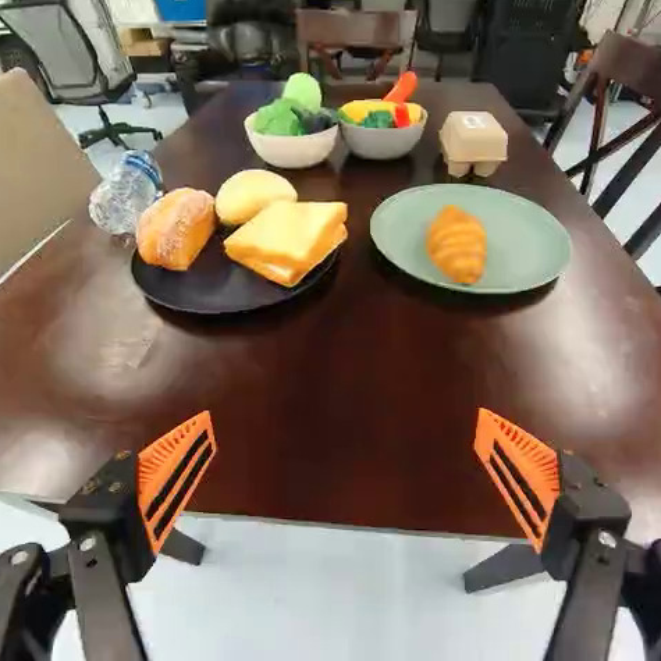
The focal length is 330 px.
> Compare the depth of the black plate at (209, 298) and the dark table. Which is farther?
black plate
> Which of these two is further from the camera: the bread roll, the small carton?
small carton
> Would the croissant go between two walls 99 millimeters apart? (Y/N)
Y
